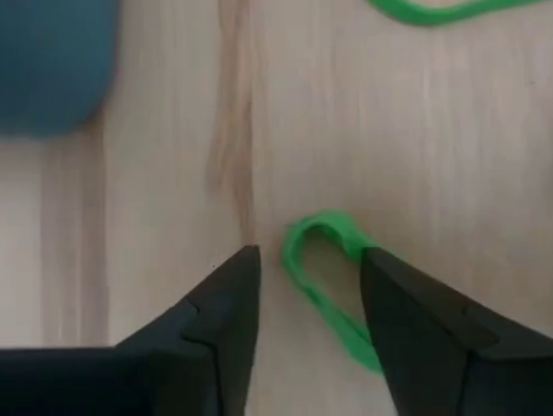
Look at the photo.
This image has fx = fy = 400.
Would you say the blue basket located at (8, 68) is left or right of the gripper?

Left

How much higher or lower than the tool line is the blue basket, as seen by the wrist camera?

Up 51 mm

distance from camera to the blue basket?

80 mm

